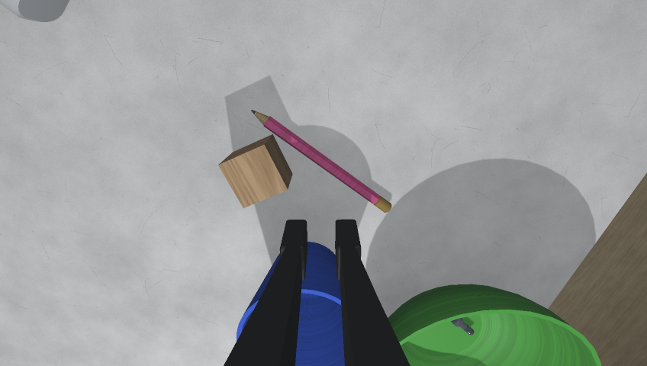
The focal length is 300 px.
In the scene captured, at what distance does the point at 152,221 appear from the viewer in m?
0.252

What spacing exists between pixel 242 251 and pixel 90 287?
0.148 meters

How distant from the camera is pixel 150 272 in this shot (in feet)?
0.884

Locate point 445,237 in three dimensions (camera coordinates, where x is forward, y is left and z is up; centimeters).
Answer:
(25.7, -10.4, -4.6)

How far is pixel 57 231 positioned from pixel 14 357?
17.0cm

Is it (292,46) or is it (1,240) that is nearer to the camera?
(292,46)

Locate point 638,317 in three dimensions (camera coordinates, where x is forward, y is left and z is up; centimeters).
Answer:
(140.9, -147.2, -63.0)

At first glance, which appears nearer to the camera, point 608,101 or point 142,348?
point 608,101

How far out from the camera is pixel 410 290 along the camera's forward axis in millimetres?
276

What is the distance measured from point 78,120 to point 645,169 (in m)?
0.434

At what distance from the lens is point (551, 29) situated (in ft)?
0.661

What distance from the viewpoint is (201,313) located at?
0.937 ft

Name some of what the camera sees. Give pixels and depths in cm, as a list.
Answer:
- bowl (489, 330): 28.5 cm
- block (257, 171): 20.0 cm
- pencil (323, 161): 22.5 cm
- bolt (463, 325): 27.6 cm

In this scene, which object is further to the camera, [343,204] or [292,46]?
[343,204]

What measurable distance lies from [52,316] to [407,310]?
32.8 centimetres

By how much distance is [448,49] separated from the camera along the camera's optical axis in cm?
20.6

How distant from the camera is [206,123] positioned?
223 mm

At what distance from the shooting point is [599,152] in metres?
0.231
